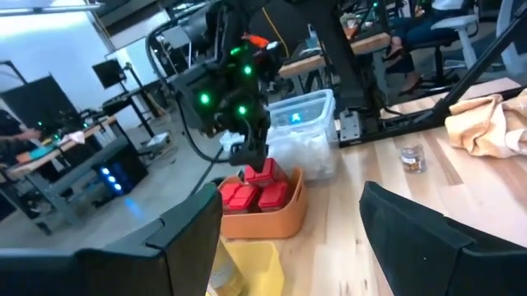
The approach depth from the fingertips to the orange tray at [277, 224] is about 33.4 cm.
